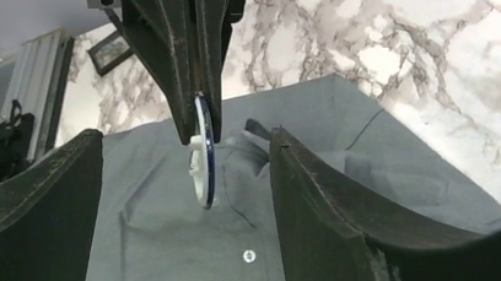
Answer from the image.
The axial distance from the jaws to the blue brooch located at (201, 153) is 1.0 centimeters.
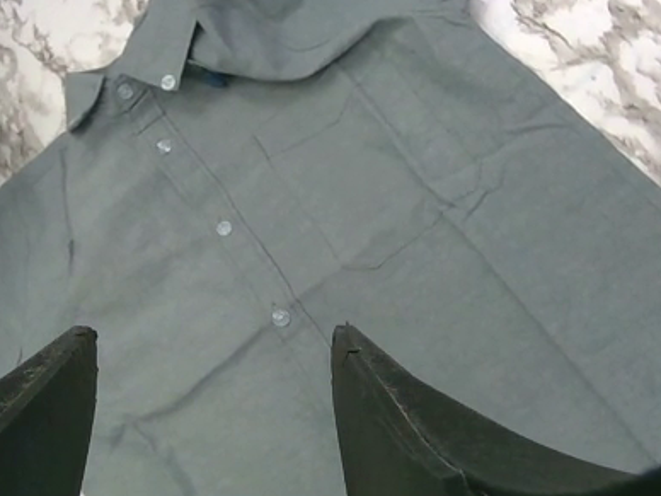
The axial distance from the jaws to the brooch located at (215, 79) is 35.9 centimeters.
